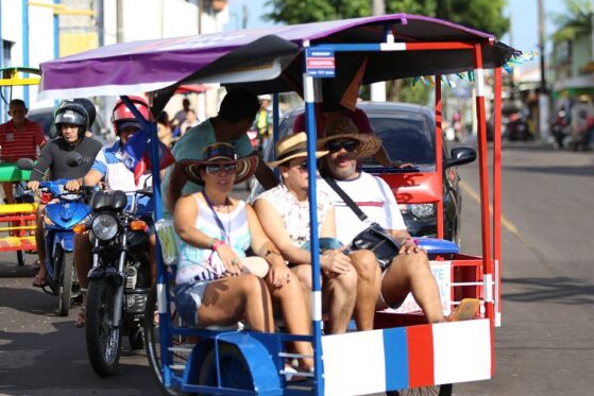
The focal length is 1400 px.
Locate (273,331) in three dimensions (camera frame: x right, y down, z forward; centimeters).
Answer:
(-12, 69, 720)

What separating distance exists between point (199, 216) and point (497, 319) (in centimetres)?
183

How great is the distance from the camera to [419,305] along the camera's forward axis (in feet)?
24.3

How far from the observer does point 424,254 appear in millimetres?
7464

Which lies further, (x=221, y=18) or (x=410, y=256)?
(x=221, y=18)

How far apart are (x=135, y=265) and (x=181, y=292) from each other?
7.61 ft

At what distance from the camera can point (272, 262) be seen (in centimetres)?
724

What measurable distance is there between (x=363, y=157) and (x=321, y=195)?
636 millimetres

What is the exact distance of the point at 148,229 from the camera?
32.0 ft

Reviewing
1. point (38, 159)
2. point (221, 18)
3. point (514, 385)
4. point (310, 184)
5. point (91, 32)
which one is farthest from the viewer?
point (221, 18)

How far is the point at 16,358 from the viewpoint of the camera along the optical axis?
9893 millimetres

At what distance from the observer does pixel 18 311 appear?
12.3m

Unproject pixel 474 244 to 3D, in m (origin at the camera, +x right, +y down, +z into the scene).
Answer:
(2.20, 0.58, 17.24)

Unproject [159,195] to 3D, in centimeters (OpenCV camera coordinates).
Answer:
(-78, -1, 798)

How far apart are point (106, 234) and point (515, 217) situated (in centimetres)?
1264

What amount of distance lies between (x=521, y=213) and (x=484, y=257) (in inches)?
566

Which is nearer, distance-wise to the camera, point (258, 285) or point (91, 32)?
point (258, 285)

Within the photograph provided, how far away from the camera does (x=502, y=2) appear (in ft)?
234

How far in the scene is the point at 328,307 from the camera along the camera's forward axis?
7226 mm

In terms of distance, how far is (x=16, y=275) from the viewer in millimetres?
15134

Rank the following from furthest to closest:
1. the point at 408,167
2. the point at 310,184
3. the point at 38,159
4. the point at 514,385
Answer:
the point at 38,159, the point at 408,167, the point at 514,385, the point at 310,184

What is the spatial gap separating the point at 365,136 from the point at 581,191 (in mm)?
19676

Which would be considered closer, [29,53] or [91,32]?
[29,53]
